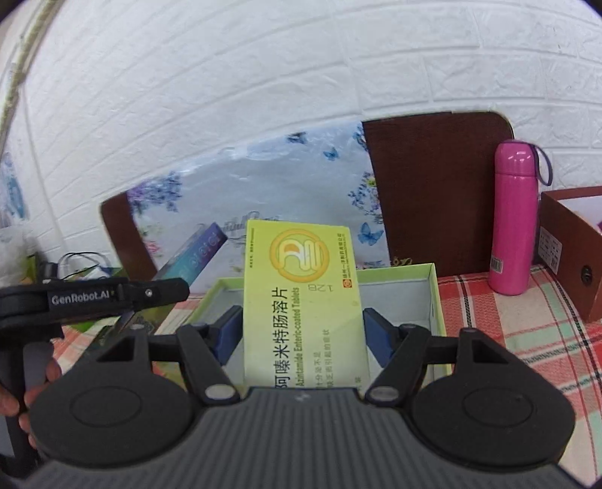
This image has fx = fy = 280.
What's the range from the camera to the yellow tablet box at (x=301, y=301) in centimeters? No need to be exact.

The distance from the camera to the yellow tablet box at (x=301, y=301) is 13 cm.

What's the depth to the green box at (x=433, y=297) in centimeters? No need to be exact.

As far as I can tell, the green box at (x=433, y=297) is 25 cm from the camera.

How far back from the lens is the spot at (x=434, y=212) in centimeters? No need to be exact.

The range from the camera to the spot at (x=434, y=212) is 36 cm.

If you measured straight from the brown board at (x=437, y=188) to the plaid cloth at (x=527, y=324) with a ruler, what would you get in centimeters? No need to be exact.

Straight-line distance, the brown board at (x=437, y=188) to the plaid cloth at (x=527, y=324): 22 cm.

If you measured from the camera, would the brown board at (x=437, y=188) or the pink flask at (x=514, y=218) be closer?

Measured from the camera, the closer of the brown board at (x=437, y=188) and the pink flask at (x=514, y=218) is the pink flask.

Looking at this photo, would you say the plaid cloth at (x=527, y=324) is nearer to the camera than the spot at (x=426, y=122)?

yes

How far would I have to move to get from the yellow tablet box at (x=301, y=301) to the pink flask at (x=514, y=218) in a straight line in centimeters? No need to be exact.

The yellow tablet box at (x=301, y=301) and the pink flask at (x=514, y=218) sit about 30 cm from each other.

